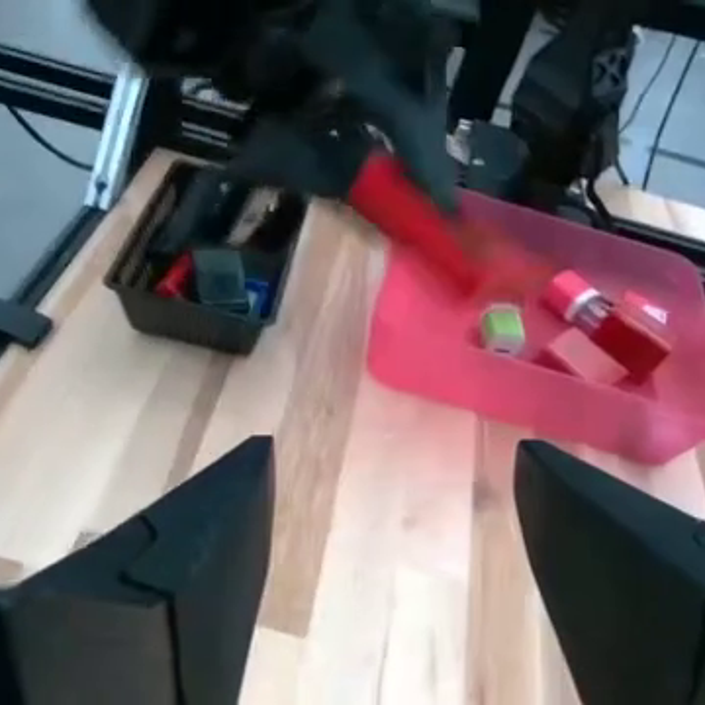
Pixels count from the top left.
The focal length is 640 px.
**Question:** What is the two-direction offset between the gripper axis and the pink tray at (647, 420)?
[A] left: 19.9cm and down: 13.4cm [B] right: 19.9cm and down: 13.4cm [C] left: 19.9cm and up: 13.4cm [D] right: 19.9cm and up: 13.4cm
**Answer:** [B]

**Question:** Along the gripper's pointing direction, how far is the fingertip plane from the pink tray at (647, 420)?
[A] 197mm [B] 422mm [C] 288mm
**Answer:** [C]

